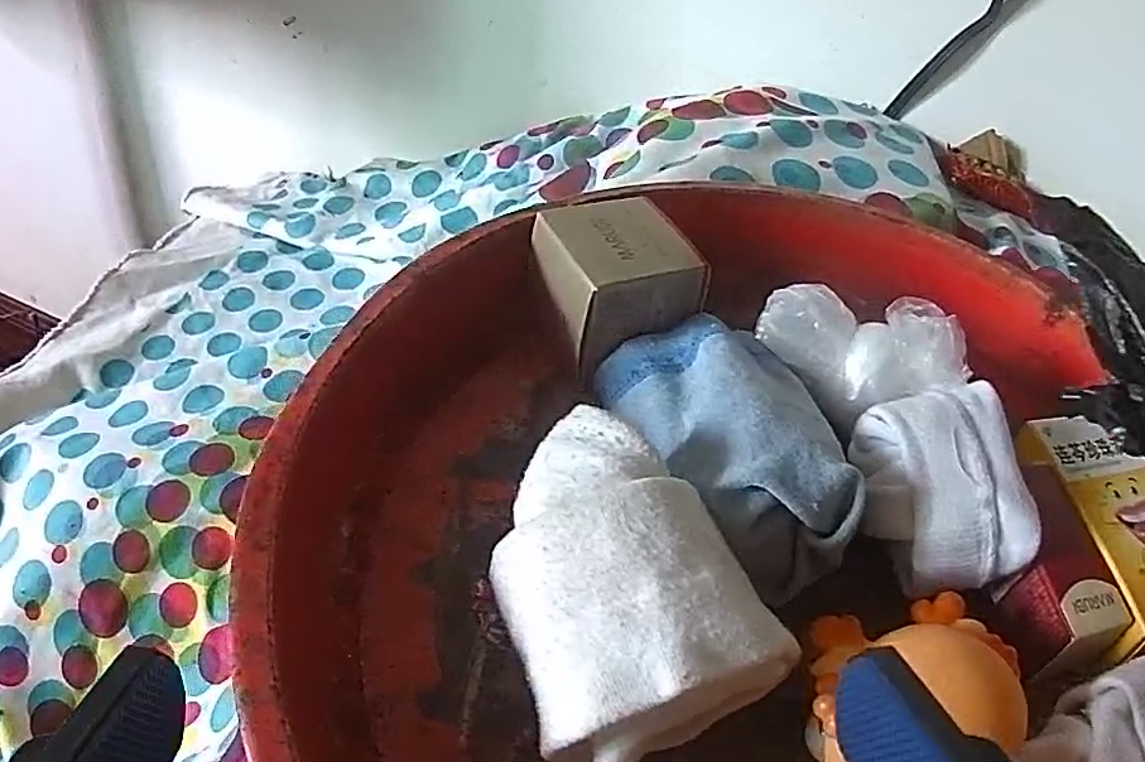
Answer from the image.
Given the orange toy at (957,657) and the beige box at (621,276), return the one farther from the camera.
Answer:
That would be the beige box.
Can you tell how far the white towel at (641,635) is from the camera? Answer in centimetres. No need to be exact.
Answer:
15 centimetres or so.
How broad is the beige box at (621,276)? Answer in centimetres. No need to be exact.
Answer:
Around 5 centimetres, I'd say.
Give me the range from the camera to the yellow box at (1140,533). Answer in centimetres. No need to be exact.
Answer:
Roughly 19 centimetres from the viewpoint.
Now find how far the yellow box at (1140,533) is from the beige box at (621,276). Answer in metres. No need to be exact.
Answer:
My estimate is 0.19 metres.
